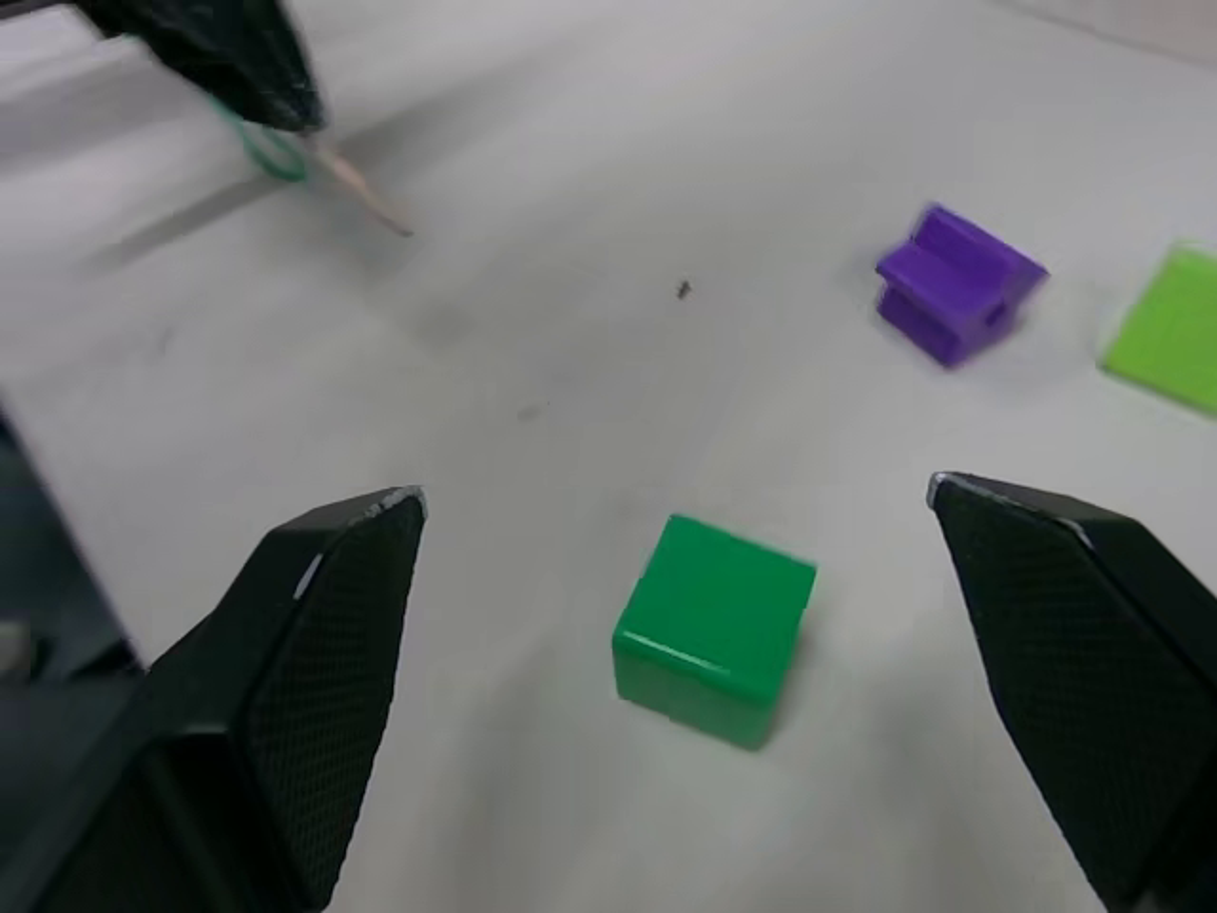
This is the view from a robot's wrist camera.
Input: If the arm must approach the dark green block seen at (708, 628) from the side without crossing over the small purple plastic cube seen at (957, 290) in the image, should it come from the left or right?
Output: left
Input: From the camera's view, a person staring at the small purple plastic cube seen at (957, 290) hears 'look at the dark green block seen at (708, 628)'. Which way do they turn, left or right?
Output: left
